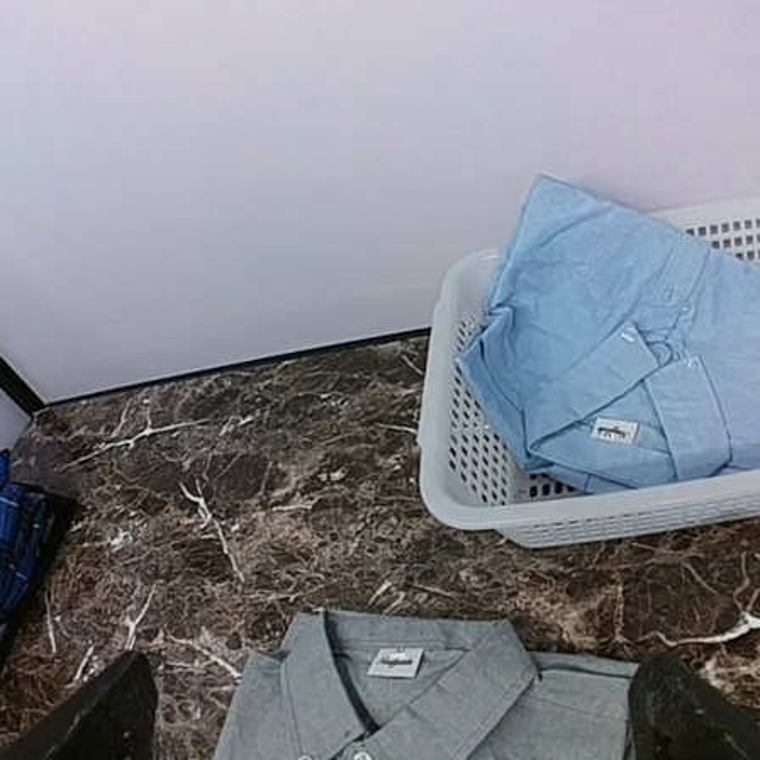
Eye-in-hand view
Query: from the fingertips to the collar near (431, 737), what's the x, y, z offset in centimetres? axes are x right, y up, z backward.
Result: (2.2, -13.9, -19.2)
